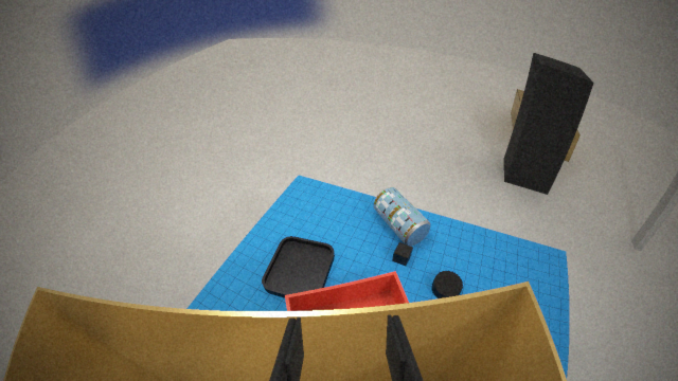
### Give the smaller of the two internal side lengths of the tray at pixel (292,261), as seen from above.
10.3 centimeters.

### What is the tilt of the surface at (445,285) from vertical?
90°.

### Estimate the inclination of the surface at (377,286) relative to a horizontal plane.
90°.

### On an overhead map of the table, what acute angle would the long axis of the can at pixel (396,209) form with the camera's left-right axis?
62°.

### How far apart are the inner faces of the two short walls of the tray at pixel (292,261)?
12.1 centimeters.

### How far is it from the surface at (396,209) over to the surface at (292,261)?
23.0 centimeters.

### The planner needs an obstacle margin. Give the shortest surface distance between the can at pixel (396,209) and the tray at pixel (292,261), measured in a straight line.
12.4 centimeters.

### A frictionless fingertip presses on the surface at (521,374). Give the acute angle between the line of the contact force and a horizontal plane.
0°.

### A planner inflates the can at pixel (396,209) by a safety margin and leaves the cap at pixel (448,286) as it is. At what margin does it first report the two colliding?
8.5 centimeters.

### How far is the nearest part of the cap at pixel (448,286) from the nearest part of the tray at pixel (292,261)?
19.5 centimeters.

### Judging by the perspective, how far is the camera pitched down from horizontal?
42°.

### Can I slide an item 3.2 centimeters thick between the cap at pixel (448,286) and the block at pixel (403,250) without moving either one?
Yes.

